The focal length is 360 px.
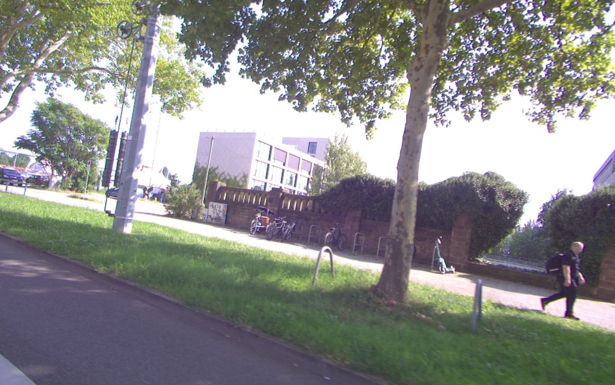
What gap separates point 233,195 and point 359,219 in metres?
8.23

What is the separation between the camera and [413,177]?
6107 mm

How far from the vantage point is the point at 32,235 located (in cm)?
765

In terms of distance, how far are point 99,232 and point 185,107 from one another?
16.5 meters

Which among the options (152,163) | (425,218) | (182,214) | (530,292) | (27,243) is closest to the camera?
(27,243)

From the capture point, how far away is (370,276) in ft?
26.4

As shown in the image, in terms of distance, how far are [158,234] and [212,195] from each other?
11.0 metres

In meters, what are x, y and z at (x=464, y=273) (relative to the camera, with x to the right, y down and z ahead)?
(5.84, 2.90, 13.18)

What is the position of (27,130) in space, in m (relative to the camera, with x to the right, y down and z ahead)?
(-28.67, -6.08, 38.01)

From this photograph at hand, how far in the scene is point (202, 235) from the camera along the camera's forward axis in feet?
39.6

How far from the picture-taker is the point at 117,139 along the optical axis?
36.3 feet

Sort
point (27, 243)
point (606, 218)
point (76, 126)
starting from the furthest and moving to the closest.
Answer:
point (76, 126) → point (606, 218) → point (27, 243)

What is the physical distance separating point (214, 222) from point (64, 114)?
27.5 metres

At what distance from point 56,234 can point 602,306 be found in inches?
542

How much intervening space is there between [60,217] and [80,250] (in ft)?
19.0

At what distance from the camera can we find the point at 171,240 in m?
9.81

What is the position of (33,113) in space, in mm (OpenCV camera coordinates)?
(-27736, -7654, 37589)

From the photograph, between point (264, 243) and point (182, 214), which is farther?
point (182, 214)

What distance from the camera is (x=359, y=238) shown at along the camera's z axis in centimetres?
1626

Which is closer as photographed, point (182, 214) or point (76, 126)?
point (182, 214)

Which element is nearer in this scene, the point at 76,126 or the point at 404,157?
the point at 404,157

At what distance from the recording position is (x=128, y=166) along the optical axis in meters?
10.7

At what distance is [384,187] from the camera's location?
51.7 ft
